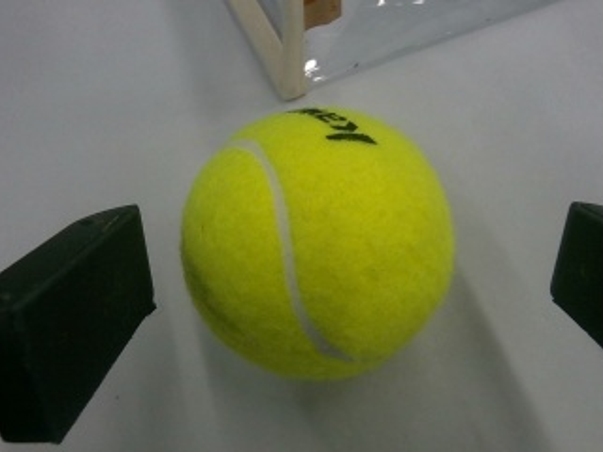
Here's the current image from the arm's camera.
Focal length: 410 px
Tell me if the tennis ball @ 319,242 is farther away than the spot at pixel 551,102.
no
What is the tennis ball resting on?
The tennis ball is resting on a pale, plain surface.
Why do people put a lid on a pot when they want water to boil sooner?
The lid keeps heat and steam from escaping, so the water heats up faster.
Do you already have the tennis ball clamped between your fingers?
No, there are gaps on both sides.
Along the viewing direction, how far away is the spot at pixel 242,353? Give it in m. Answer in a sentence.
Seen from the camera, the spot at pixel 242,353 lies at a depth of 0.092 metres.
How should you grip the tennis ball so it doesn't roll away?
Close both fingers evenly around its middle.
